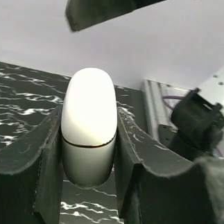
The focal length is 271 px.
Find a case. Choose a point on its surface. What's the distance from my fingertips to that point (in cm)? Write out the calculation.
Where the fingertips would meet: pixel (88, 114), depth ≈ 14.9 cm
Case: pixel (89, 118), depth ≈ 10.3 cm
Ahead = object depth - fingertip depth = 10.3 - 14.9 = -4.6 cm
Right of the fingertips ≈ 0.1 cm
Down from the fingertips ≈ -0.4 cm
Straight-line distance = √(ahead² + right² + down²) = √((-4.6)² + 0.1² + (-0.4)²) = 4.6 cm
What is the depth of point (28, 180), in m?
0.07
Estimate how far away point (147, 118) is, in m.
0.66
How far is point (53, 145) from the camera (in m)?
0.10
